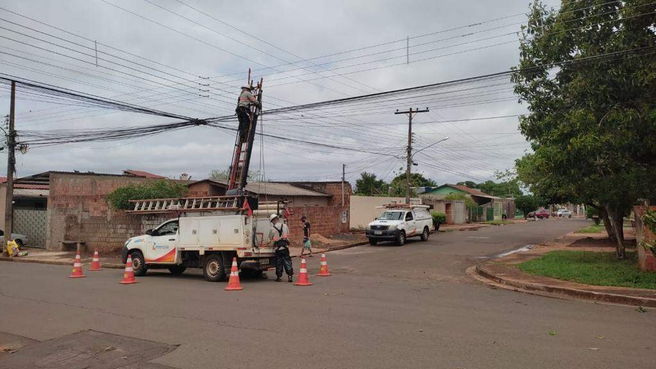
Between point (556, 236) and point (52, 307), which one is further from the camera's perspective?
point (556, 236)

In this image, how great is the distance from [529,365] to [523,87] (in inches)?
431

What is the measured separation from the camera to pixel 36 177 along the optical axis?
2644 cm

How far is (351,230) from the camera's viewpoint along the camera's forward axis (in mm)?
29688

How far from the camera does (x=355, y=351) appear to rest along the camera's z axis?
5.90 m

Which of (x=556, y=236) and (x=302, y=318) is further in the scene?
(x=556, y=236)

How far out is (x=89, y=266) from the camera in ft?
57.4

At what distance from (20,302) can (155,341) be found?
16.1ft

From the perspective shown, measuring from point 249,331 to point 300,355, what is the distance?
149 cm

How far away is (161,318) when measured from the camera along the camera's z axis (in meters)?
7.98

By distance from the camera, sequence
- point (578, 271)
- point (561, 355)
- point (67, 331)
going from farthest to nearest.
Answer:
point (578, 271)
point (67, 331)
point (561, 355)

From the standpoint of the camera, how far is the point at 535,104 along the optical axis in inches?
558

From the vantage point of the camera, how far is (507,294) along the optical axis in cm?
1036

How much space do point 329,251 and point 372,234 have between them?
3053mm

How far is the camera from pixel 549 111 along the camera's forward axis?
45.9 feet

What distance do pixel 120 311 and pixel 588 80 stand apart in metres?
12.4

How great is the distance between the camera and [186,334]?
22.5ft

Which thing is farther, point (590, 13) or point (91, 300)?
point (590, 13)

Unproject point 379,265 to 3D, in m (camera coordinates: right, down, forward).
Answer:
(1.72, 2.71, 15.75)

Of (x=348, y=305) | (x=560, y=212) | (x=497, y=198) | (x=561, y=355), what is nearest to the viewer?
(x=561, y=355)

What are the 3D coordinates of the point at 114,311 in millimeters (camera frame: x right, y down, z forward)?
(-3863, 2306, 8555)

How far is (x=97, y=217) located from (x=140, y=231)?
2.80 metres

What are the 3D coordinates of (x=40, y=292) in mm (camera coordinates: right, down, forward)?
(-6644, 2490, 10883)
